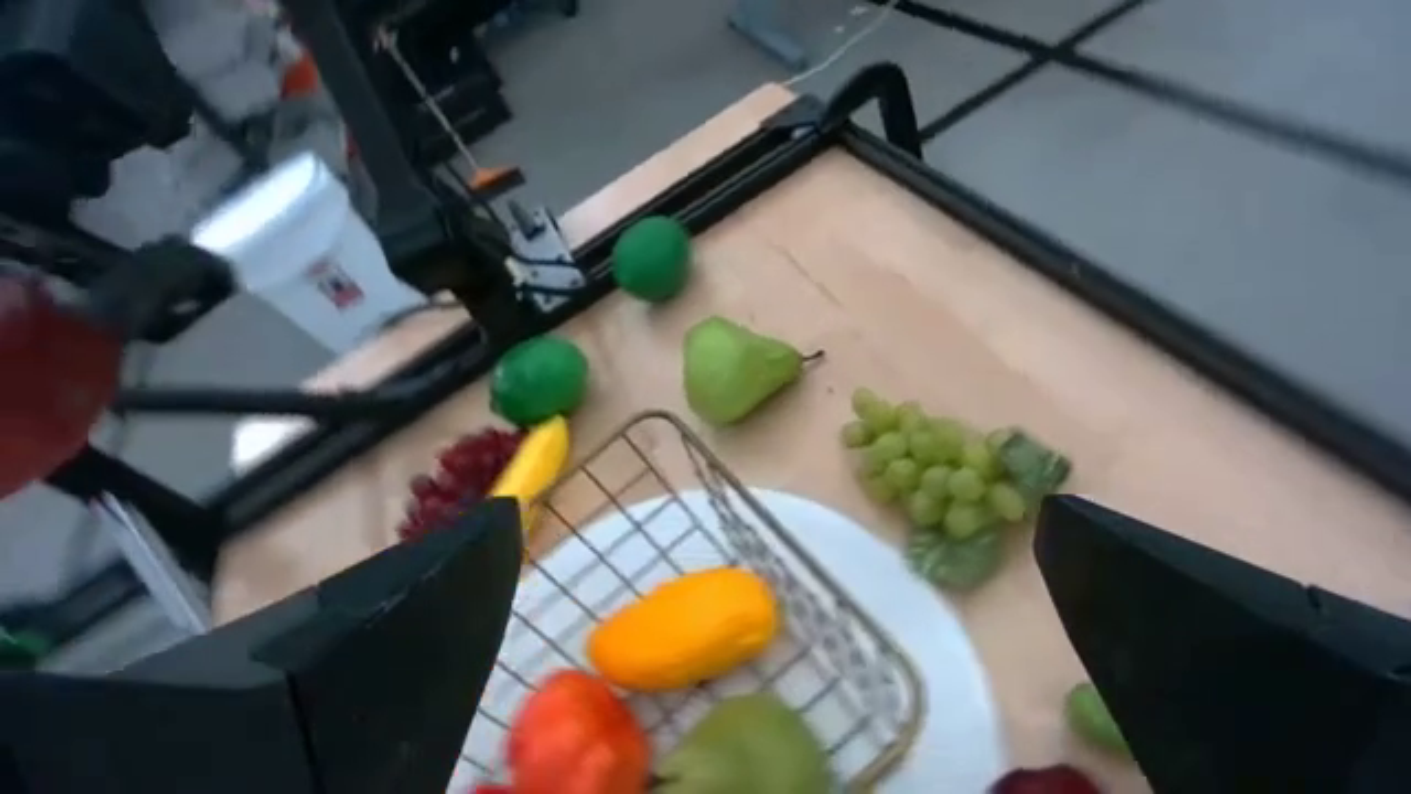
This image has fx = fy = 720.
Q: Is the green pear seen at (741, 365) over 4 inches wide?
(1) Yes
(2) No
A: 2
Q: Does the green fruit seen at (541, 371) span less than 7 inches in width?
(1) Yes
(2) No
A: 1
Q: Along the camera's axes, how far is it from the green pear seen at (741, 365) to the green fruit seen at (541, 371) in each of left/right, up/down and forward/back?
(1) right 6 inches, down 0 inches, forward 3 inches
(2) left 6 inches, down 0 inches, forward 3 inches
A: 2
